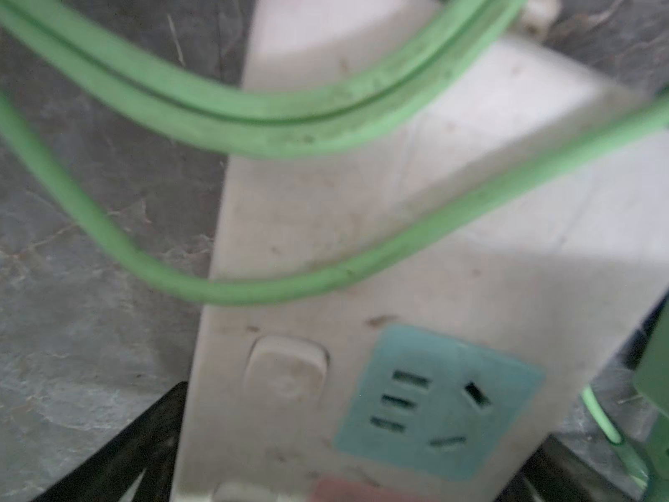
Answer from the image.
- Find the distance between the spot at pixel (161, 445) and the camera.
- roughly 2.9 inches
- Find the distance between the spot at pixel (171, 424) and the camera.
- roughly 2.8 inches
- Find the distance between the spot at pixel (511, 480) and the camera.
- roughly 2.9 inches
